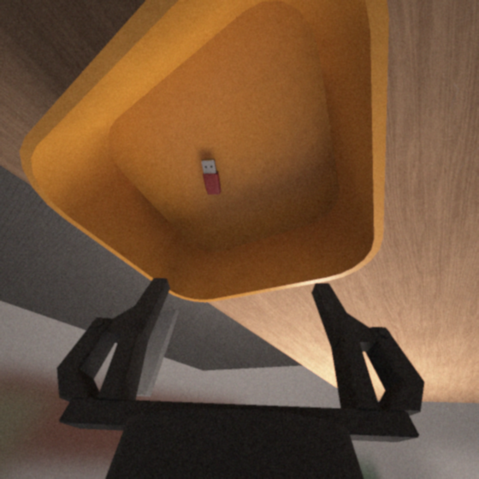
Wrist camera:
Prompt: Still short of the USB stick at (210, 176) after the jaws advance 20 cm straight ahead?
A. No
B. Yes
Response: A. No

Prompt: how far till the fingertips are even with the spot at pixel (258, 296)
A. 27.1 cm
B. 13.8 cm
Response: B. 13.8 cm

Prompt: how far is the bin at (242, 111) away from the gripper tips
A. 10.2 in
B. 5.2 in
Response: B. 5.2 in

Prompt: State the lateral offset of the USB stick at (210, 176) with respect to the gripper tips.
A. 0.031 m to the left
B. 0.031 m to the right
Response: A. 0.031 m to the left

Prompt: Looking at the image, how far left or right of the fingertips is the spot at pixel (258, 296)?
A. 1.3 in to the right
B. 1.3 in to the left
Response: A. 1.3 in to the right

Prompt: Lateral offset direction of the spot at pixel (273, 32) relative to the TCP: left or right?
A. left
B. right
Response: B. right

